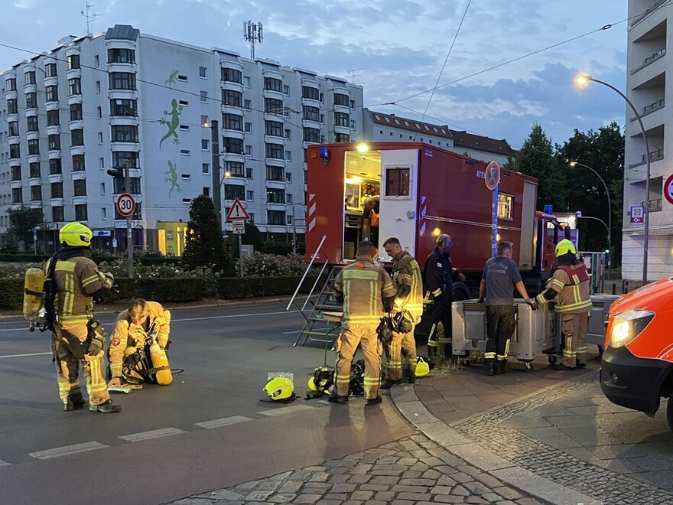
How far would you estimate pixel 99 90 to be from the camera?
55375mm

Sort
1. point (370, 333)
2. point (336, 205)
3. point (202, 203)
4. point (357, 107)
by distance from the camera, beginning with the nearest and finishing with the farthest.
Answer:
point (370, 333)
point (336, 205)
point (202, 203)
point (357, 107)

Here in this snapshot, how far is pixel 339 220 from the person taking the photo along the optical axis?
1073cm

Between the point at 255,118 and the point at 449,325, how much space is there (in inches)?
2272

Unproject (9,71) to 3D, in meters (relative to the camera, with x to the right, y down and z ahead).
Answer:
(-37.89, -20.96, 64.75)

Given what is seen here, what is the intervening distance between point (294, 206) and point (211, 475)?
63.1m

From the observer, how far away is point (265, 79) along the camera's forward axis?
6397cm

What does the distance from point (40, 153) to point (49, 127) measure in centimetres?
419

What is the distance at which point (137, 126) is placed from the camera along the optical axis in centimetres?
5472

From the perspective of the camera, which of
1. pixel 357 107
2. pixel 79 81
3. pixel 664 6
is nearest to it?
pixel 664 6

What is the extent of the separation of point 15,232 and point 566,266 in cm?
6215

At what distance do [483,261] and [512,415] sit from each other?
7018 millimetres

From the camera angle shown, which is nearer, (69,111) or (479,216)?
(479,216)

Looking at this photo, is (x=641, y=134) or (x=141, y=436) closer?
(x=141, y=436)

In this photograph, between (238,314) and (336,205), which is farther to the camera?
(238,314)

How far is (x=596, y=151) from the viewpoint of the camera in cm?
5847

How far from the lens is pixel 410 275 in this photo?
23.7 ft

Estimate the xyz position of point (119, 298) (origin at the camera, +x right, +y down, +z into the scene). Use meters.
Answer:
(-6.56, 1.40, 16.91)

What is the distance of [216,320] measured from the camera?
45.9ft

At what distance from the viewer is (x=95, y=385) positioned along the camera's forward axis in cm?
590

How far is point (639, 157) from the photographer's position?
117 feet

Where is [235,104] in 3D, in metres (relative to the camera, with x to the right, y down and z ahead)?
(-11.01, -16.21, 61.19)

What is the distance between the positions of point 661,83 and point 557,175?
8691 mm
